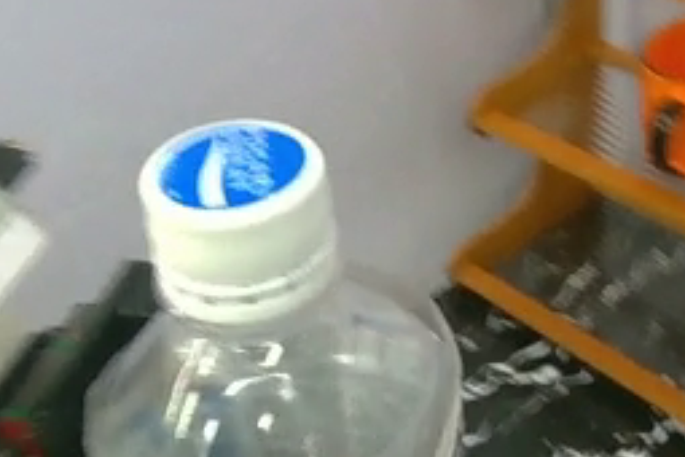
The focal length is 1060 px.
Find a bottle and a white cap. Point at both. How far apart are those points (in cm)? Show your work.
Bottle: pixel (275, 428), depth ~ 18.1 cm
White cap: pixel (232, 192), depth ~ 16.5 cm
Difference across the image ~ 3.9 cm
Depth difference = 18.1 - 16.5 = 1.6 cm
Distance = sqrt(difference across the image**2 + depth difference**2) = sqrt(3.9**2 + 1.6**2) = 4.2 cm
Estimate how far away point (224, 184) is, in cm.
16.6
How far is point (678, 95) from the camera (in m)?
0.68
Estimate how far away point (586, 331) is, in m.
0.86
